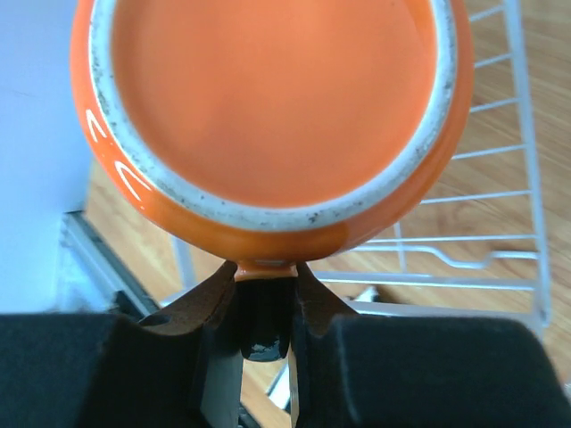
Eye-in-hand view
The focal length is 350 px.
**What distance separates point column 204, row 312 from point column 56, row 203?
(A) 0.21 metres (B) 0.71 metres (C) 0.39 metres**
B

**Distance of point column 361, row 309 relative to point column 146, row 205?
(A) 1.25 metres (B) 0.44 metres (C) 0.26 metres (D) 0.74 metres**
C

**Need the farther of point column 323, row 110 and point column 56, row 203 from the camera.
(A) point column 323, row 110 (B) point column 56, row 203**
B

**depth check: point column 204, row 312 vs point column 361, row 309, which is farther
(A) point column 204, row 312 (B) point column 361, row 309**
B

